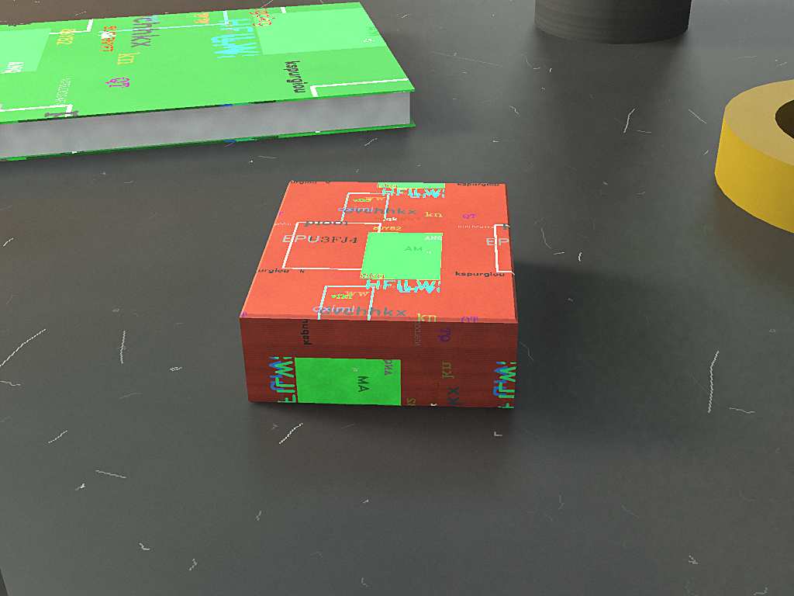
The spot at (312, 39) — depth? No need to be exact. Use a full sentence.
Answer: Along the camera's viewing axis, the spot at (312, 39) is 50 cm out.
The box at (384, 297) — depth? No need to be exact. Use a full sentence.
Answer: Along the camera's viewing axis, the box at (384, 297) is 26 cm out.
The spot at (25, 548) — depth? No need to be exact. Use a full sentence.
Answer: Along the camera's viewing axis, the spot at (25, 548) is 23 cm out.
